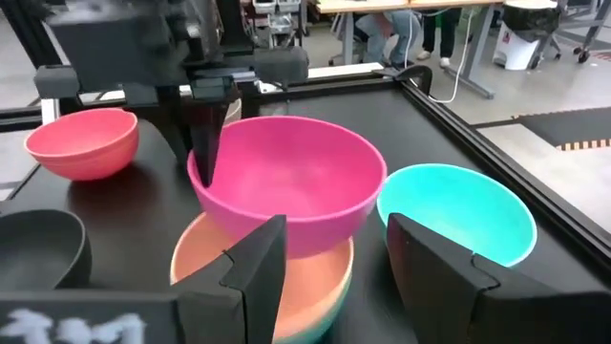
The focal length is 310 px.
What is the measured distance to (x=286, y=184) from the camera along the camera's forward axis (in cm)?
29.0

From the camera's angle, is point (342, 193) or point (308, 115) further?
point (308, 115)

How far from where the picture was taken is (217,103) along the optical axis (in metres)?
0.213

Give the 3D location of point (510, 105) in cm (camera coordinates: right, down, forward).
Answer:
(163.6, -54.7, 245.1)

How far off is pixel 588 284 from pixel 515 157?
6.177ft

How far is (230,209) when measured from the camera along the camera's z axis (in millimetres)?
187

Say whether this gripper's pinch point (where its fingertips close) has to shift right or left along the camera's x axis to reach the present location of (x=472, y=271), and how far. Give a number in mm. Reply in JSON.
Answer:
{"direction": "right", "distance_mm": 24}

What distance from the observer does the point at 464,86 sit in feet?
9.142

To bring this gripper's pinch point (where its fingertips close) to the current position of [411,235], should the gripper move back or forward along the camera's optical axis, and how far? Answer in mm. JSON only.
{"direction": "back", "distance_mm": 25}

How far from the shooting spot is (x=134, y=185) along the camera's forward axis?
1.545 ft

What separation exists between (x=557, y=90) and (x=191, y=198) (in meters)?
3.310

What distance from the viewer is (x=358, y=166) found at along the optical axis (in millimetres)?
263

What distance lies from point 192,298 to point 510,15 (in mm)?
3678

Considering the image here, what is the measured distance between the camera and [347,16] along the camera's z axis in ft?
7.591

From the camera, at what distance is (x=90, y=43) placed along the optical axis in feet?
0.473

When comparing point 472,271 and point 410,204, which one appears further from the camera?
point 410,204

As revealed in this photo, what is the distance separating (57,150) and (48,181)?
5.3 centimetres

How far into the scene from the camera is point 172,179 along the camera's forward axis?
0.480m

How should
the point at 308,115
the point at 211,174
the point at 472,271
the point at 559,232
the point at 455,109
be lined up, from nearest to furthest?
1. the point at 472,271
2. the point at 211,174
3. the point at 559,232
4. the point at 308,115
5. the point at 455,109

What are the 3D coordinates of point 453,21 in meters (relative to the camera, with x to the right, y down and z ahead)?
(1.436, -1.489, 2.980)

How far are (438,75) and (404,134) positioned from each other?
9.304 ft

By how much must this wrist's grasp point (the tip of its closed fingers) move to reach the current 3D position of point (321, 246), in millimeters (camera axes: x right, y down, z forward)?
(-2, 29, 90)

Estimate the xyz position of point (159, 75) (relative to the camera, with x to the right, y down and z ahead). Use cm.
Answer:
(-7.8, -5.1, 16.1)

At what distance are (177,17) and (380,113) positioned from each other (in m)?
0.526

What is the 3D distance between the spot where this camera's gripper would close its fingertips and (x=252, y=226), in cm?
9.1

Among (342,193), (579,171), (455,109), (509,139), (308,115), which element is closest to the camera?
(342,193)

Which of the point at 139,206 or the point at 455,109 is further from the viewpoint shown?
the point at 455,109
